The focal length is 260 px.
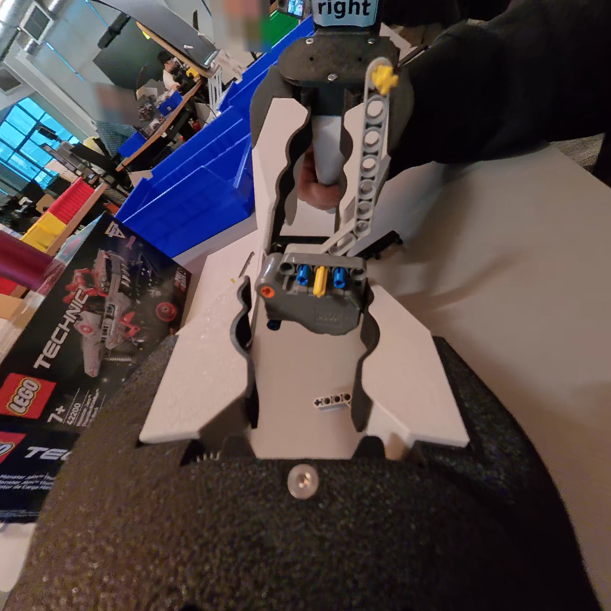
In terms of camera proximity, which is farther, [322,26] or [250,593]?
[322,26]

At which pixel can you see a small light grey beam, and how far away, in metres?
[332, 400], 0.188 metres

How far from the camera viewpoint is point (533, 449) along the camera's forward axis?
2.33 inches

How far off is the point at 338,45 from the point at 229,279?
267mm

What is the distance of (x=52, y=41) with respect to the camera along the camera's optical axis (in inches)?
190.80

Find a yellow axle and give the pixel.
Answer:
(383, 77)

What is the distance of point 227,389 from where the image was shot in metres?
0.073

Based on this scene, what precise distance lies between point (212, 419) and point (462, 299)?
0.184m

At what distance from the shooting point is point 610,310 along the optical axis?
14.0 centimetres

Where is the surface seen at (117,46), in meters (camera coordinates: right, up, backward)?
(-3.405, 4.697, -4.645)

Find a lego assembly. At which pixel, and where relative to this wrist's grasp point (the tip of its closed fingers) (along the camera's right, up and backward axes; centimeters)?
(314, 304), offset (0.4, -1.4, 3.5)

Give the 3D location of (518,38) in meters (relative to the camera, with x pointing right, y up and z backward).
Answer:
(0.150, 0.188, -0.180)

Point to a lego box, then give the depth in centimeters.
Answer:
(82, 330), 25.4 centimeters

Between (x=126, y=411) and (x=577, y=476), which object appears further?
(x=577, y=476)

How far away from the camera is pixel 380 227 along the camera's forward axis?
26.3 cm

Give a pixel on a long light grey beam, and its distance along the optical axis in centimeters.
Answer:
(370, 165), 9.4 centimeters

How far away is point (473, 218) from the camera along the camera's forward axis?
213 mm

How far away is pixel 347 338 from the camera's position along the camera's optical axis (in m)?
0.217

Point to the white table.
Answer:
(495,297)

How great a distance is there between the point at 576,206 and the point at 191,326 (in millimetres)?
255

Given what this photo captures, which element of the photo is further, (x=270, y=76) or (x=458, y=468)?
(x=270, y=76)

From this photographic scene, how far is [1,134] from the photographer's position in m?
4.883

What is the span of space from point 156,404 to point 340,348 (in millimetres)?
163
